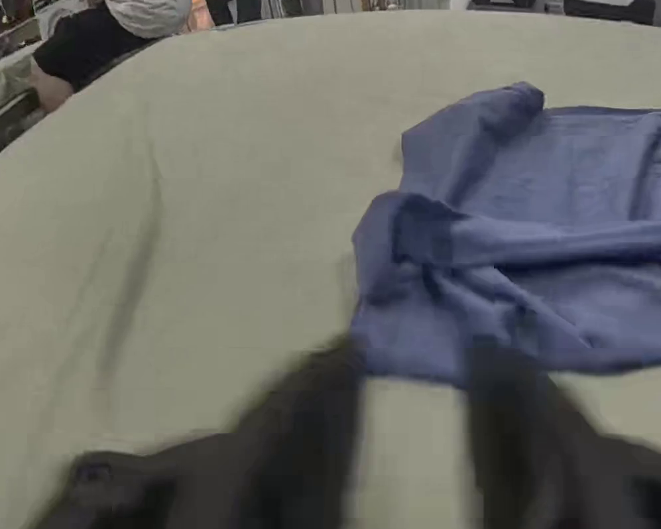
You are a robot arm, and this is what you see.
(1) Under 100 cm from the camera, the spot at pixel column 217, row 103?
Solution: Yes.
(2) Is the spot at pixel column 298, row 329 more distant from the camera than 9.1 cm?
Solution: Yes.
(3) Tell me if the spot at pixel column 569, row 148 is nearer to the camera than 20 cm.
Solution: No.
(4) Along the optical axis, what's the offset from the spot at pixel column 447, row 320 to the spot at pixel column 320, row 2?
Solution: 184.7 cm.
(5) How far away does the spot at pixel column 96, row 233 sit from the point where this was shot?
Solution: 32.5 cm.
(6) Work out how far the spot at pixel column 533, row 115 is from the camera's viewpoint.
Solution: 31.0 cm.
